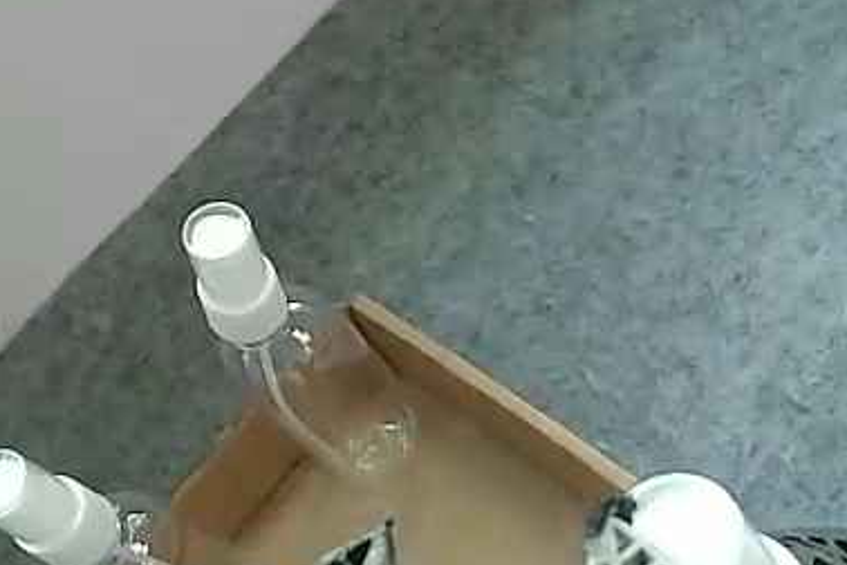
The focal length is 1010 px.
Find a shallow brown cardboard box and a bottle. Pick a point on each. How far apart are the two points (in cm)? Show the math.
Shallow brown cardboard box: pixel (507, 483), depth ≈ 35.7 cm
Bottle: pixel (294, 346), depth ≈ 30.0 cm
Gap across the image ≈ 8.2 cm
Depth gap = 35.7 − 30.0 = 5.7 cm
Straight-line distance = √(gap across the image² + depth gap²) = √(8.2² + 5.7²) = 10.0 cm
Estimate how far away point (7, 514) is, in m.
0.244
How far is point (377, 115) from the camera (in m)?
0.451
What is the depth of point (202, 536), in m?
0.368
